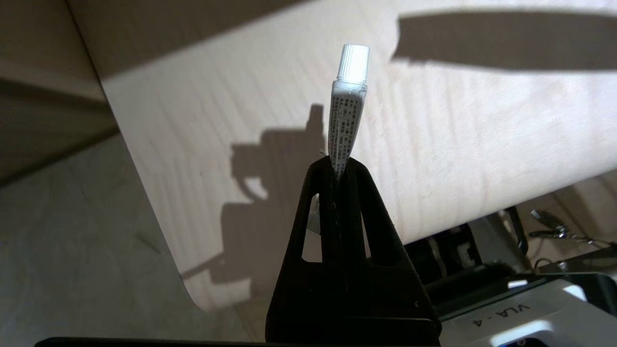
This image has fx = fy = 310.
The z-distance from the camera to the spot at pixel (x=398, y=63) is 0.23 meters.
The camera sees the spot at pixel (x=584, y=309) at a depth of 0.31 meters.
The distance between the lens and the spot at pixel (x=233, y=289) is 0.25 meters.
From the lens, the spot at pixel (x=168, y=27) is about 0.23 meters away.
Out of the spot at pixel (x=581, y=260) and the spot at pixel (x=540, y=109), the one further from the camera is the spot at pixel (x=581, y=260).
The camera sees the spot at pixel (x=405, y=186) at a depth of 0.24 meters.
Taking depth into account, the spot at pixel (x=233, y=289) and the spot at pixel (x=540, y=109) are 0.28 meters apart.
A straight line from the spot at pixel (x=405, y=186) to the spot at pixel (x=398, y=63) would be 0.09 meters long.
